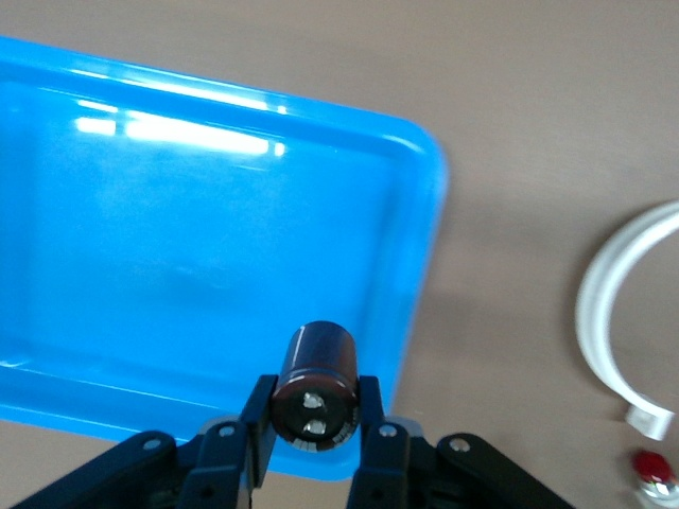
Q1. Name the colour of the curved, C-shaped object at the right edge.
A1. The curved object is white.

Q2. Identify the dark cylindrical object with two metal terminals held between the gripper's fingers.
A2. It looks like an electrolytic capacitor.

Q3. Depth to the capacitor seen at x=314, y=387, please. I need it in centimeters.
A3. 13.7

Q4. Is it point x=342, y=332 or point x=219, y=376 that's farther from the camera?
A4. point x=219, y=376

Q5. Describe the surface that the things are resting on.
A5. A plain, greyish-brown flat surface

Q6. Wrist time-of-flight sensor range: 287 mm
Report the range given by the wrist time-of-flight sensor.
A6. 287 mm

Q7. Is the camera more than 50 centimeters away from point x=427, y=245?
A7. Nope

